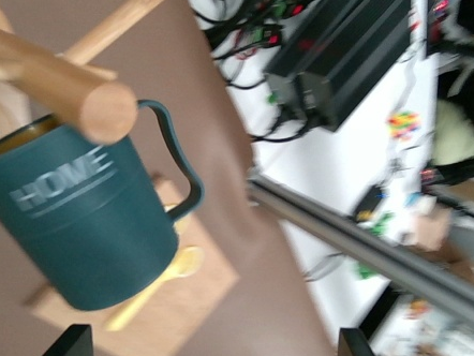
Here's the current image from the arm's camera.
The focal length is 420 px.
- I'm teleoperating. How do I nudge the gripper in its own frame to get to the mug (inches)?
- left 2.5 in, up 2.3 in, forward 1.0 in
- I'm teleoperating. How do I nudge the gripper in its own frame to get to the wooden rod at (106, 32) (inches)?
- left 2.0 in, up 5.2 in, forward 1.2 in
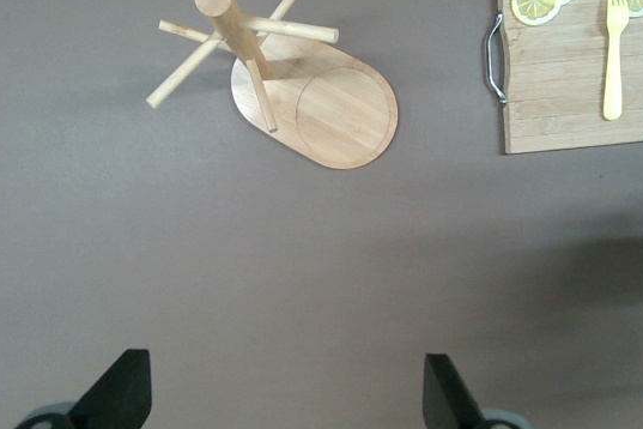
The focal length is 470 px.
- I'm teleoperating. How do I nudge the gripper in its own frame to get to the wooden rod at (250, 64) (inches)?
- left 2.2 in, up 6.8 in, forward 12.0 in
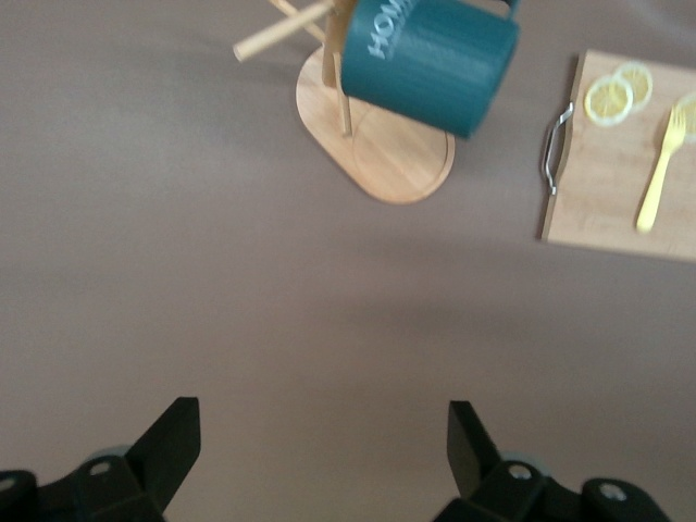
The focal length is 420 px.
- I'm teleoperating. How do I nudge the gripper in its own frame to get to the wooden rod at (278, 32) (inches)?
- left 1.5 in, up 8.0 in, forward 5.0 in
